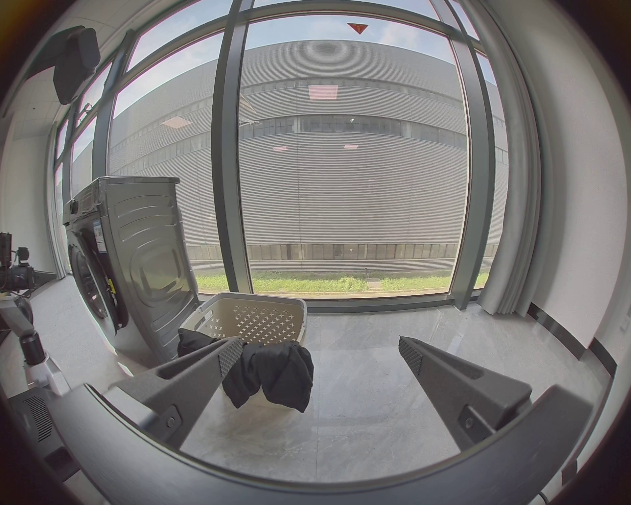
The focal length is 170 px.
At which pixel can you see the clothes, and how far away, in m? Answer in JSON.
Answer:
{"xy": [276, 371], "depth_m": 0.345}

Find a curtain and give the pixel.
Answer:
(520, 196)

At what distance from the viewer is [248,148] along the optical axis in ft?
2.670

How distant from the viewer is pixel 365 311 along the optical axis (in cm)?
102.8

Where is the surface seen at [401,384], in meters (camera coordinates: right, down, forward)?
(0.351, 0.538, 0.545)

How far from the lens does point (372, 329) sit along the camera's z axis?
34.74 inches

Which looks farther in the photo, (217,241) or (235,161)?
(217,241)

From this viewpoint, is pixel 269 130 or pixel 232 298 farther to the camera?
pixel 269 130

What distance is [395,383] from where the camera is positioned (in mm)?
554

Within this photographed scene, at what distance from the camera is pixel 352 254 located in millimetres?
996

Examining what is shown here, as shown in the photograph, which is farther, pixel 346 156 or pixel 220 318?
pixel 346 156

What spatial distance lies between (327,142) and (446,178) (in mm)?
745

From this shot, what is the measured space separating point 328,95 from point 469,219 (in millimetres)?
1121

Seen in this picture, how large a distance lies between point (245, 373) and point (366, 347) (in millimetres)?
617

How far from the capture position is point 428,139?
76.4 cm

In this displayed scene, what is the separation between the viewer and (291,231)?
0.960 metres

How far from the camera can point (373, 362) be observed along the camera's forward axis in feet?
2.197

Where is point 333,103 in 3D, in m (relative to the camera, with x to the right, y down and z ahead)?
(0.090, -0.787, 0.720)

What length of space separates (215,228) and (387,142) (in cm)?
111.1
